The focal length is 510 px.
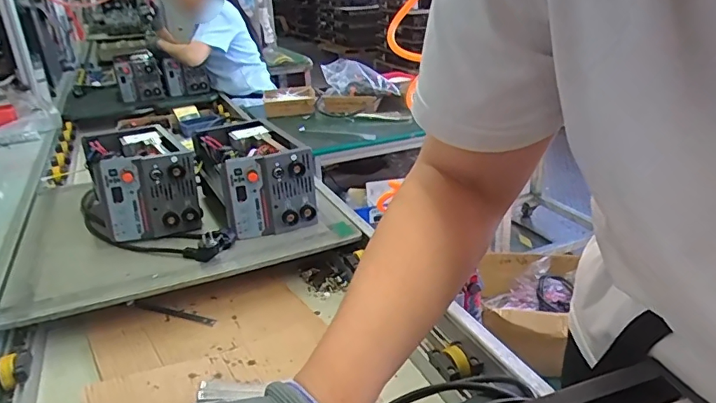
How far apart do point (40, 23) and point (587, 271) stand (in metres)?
2.659

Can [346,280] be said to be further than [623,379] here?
Yes

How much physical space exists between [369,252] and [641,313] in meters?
0.204

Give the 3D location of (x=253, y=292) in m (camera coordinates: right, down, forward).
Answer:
(-0.187, 0.163, 0.909)

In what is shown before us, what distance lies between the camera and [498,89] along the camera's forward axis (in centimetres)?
30.0

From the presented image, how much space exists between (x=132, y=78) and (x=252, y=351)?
1.582m

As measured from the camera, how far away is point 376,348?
31.3cm

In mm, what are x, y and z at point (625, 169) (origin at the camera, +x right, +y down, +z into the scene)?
(133, -16, 252)

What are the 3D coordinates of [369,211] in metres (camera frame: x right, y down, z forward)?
(0.036, 0.034, 1.650)

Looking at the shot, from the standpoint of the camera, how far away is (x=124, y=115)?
1.951 meters

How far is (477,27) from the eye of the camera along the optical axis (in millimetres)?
281

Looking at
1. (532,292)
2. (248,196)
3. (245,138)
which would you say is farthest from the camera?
(532,292)

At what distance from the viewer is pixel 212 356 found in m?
0.750

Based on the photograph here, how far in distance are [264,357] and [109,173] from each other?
0.429 metres

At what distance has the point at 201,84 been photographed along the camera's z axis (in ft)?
7.024

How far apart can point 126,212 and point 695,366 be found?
0.872 m

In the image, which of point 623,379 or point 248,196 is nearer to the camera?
point 623,379

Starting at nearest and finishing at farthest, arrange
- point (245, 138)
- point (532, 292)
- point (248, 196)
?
point (248, 196), point (245, 138), point (532, 292)

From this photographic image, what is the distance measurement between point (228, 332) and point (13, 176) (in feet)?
3.306

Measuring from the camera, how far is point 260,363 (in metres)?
0.735

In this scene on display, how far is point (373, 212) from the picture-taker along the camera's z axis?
164.6 cm

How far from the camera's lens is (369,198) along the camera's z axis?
165.8 centimetres
